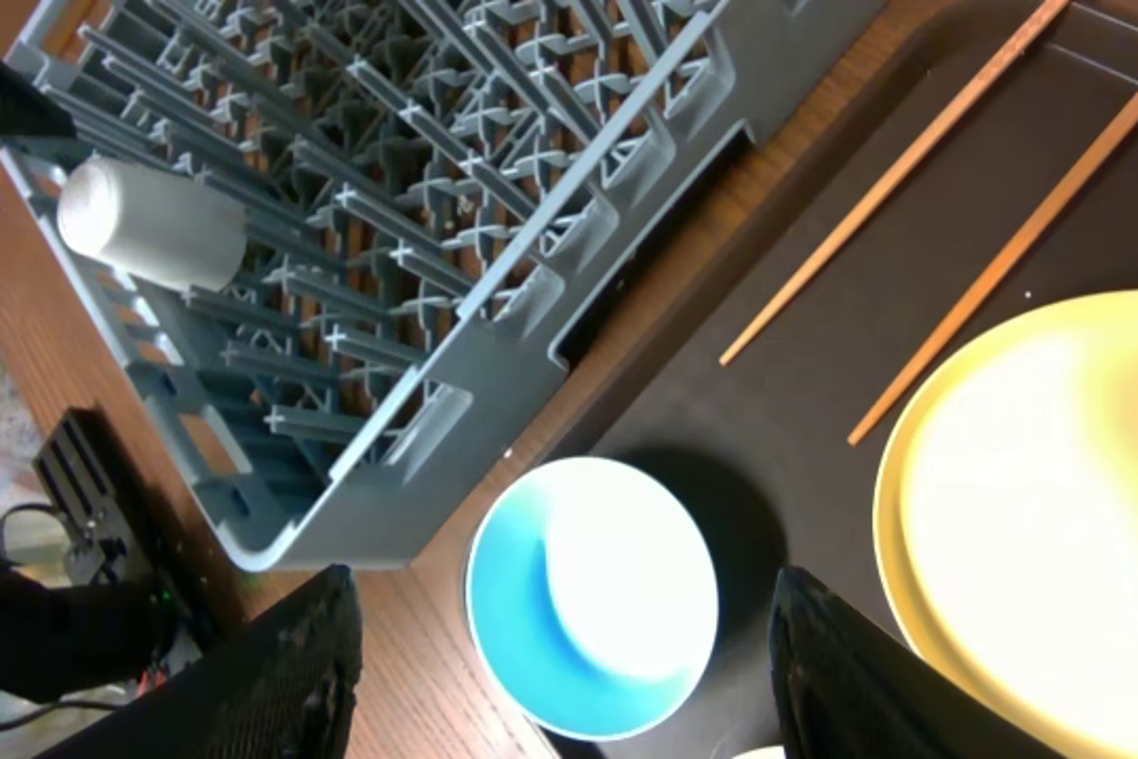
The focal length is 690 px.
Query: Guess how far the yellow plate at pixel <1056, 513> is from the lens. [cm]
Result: It's 26.8 centimeters away.
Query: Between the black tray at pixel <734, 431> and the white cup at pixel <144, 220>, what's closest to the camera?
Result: Going with the black tray.
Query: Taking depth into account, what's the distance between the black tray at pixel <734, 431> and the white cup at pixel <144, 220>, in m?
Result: Just about 0.349 meters.
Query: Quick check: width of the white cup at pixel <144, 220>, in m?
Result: I'd estimate 0.065 meters.
